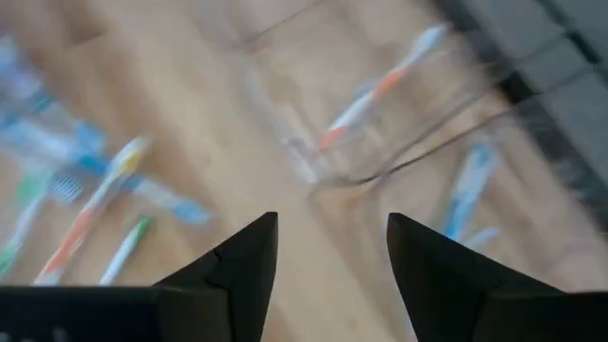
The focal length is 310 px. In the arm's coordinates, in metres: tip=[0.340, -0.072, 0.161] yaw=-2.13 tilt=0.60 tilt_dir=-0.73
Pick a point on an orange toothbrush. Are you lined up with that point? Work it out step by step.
Orange toothbrush: pixel (366, 99)
Going straight down, the gripper lands at: (291, 237)
Offset right in the image ≈ 0.074 m
Offset up in the image ≈ 0.140 m
Image right, in the arm's axes = (cos(yaw), sin(yaw)) = (cos(-2.13), sin(-2.13)) = (-0.531, -0.848)
Image up, in the arm's axes = (-sin(yaw), cos(yaw)) = (0.848, -0.531)
Move = offset right * image right + offset up * image up = 0.074 * (-0.531, -0.848) + 0.140 * (0.848, -0.531) = (0.079, -0.137) m
Goal = tip + move = (0.340, -0.072) + (0.079, -0.137) = (0.419, -0.209) m
Length of the move = sqrt(0.079^2 + (-0.137)^2) = 0.158 m
Lined up (within 0.02 m)? 0.158 >= 0.02, so no
